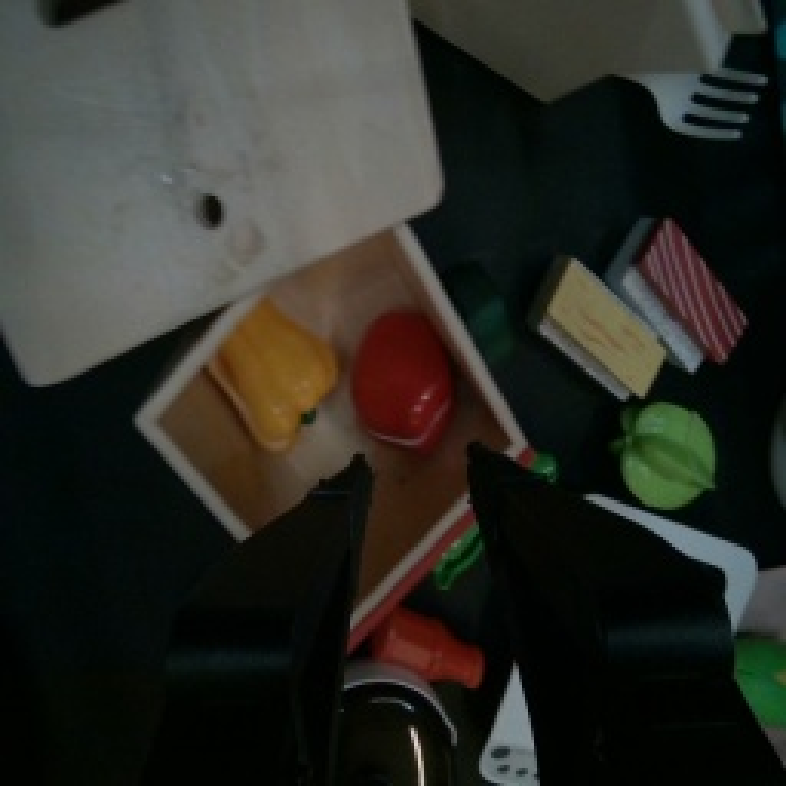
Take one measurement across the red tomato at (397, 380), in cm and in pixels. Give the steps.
Real size ≈ 5.1 cm
Opposite edges: (351, 380), (452, 380)
Size in the image = 452 − 351 = 101 px
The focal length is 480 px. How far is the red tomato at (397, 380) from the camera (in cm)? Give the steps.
Depth = focal length × real size / size in the image = 480 × 5.1 / 101 = 24.2 cm
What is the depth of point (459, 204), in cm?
26.5
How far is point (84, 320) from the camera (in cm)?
15.6
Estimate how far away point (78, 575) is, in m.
0.28
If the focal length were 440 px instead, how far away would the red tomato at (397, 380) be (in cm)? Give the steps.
Depth = focal length × real size / size in the image = 440 × 5.1 / 101 = 22.2 cm
